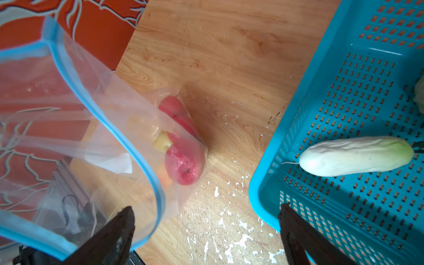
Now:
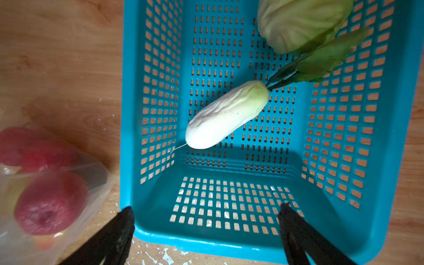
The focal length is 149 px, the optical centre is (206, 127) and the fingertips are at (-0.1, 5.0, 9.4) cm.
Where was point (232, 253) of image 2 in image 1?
out of view
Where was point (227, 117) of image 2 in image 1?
[357, 158]
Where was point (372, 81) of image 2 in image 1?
out of view
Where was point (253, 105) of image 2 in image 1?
[392, 159]
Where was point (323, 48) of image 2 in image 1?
out of view
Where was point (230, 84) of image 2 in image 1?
[357, 132]
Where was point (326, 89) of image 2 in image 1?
out of view
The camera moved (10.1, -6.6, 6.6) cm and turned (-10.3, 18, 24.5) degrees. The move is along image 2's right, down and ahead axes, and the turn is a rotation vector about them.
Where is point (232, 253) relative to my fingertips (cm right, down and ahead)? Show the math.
In image 1: out of view, so can't triangulate
Estimated depth: about 15.2 cm
Right of the camera: about 2.6 cm
Down from the camera: about 12.1 cm
Offset = (right, down, depth) - fingertips = (2.6, 12.1, 15.2) - (-0.1, 5.0, 9.4) = (2.7, 7.1, 5.8) cm
Is that point where the fingertips would close? no
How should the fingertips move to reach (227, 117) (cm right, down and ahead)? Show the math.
In image 1: (357, 158)
Lens distortion: small
Corrected for the turn = (357, 158) rotated by (10.3, -18, -24.5) degrees = (280, 84)
Parallax in x = 280 - 227 = 53 px
Pixels from centre = 280 - 206 = 74 px
Depth = (focal length * move right - pixels from centre * move ahead) / parallax = (149 * 10.1 - 74 * 6.6) / 53 = (1504.9 - 488.4) / 53 = 1016.5 / 53 = 19.2 cm
Right of the camera = (x - centre x) * depth / focal length = (227 - 206) * 19.2 / 149 = 2.7 cm
Down from the camera = (y - centre y) * depth / focal length = (117 - 127) * 19.2 / 149 = -1.3 cm
Offset = (right, down, depth) - fingertips = (2.7, -1.3, 19.2) - (-0.1, 5.0, 9.4) = (2.8, -6.3, 9.8) cm
Is that point where the fingertips would close? no
